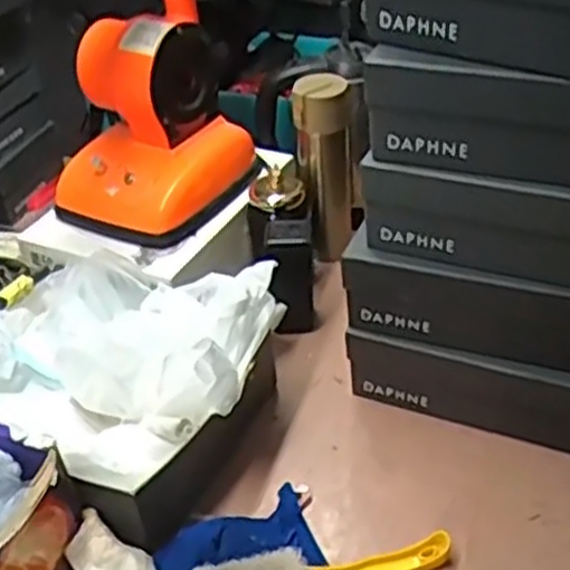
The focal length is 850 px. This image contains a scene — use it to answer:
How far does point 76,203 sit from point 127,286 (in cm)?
14.9

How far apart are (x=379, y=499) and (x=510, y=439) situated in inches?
5.97

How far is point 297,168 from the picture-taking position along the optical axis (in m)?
1.086

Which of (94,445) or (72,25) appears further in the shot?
(72,25)

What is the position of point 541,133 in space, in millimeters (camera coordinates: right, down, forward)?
(208, -123, 690)

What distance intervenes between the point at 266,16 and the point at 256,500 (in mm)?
774

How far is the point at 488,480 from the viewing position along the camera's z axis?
829 millimetres

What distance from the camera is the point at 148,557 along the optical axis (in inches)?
29.82

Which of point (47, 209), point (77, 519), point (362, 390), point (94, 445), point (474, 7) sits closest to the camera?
point (474, 7)

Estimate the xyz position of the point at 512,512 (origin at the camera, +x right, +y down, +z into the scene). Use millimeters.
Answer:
(217, 217, 790)

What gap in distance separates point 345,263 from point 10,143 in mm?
612

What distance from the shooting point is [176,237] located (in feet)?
3.213

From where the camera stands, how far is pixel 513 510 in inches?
31.11

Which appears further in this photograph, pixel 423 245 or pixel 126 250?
pixel 126 250

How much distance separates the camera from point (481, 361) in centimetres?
82.5

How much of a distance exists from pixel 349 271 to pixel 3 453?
1.148ft

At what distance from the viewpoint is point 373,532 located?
782mm

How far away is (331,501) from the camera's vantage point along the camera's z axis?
0.821 m

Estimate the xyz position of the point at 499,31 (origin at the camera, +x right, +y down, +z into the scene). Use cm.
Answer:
(16.5, -19.5, 66.2)

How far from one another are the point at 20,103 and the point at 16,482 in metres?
0.678

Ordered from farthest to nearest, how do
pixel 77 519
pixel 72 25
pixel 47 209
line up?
pixel 72 25 > pixel 47 209 > pixel 77 519

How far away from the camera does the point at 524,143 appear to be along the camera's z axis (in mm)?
702

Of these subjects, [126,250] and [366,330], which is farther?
[126,250]
